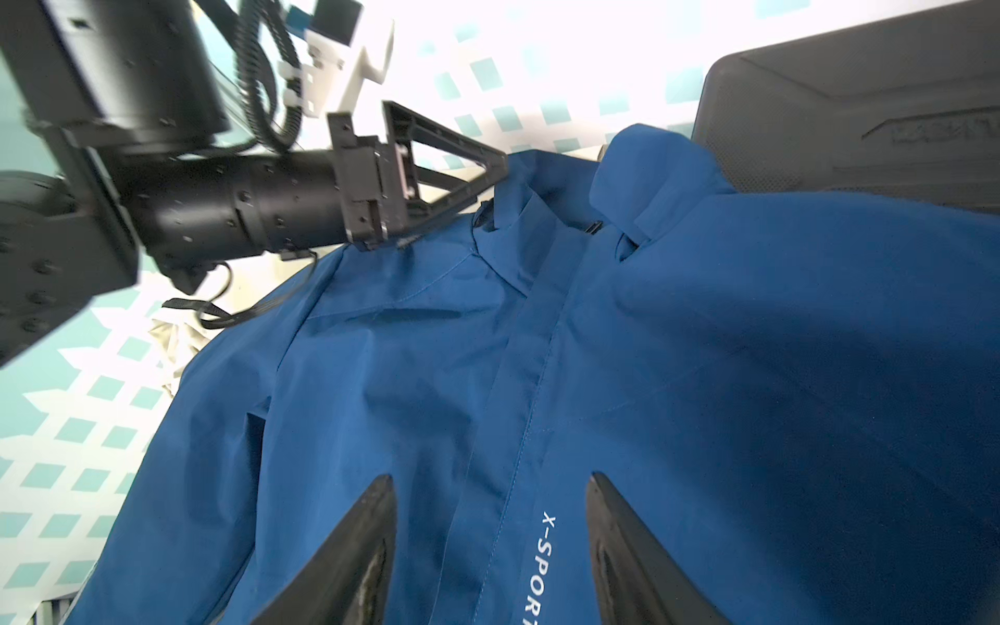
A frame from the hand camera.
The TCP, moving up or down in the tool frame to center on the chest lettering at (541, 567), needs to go 107 mm down.
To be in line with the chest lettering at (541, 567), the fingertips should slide 25 mm to the right.
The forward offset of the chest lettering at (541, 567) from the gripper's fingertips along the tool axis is 42 mm.
